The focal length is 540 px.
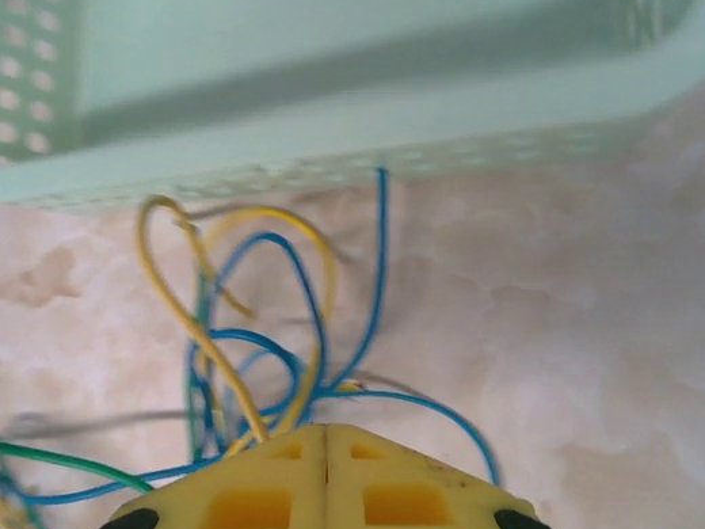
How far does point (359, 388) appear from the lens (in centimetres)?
18.5

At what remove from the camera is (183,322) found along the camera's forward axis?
8.09 inches

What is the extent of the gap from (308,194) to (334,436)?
128 mm

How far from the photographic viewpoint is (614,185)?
0.16 metres

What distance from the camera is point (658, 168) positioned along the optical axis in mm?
157

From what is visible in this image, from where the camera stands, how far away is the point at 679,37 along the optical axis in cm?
8.4

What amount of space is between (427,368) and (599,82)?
0.11m

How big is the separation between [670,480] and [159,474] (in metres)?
0.18

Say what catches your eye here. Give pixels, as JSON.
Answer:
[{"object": "cables", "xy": [251, 326]}]

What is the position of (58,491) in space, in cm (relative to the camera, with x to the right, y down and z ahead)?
(-13.3, 10.3, 23.6)

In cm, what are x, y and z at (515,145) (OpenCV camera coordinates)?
(4.3, -3.1, 14.2)

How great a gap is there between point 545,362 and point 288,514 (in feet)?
0.38

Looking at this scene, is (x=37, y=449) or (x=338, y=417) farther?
(x=37, y=449)

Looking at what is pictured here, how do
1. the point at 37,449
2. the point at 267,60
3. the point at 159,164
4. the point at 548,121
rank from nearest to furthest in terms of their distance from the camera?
the point at 548,121
the point at 159,164
the point at 267,60
the point at 37,449

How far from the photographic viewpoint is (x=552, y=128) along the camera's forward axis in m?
0.09

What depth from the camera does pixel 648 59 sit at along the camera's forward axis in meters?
0.09

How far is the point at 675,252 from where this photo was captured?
15.3 cm

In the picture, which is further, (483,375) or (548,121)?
(483,375)
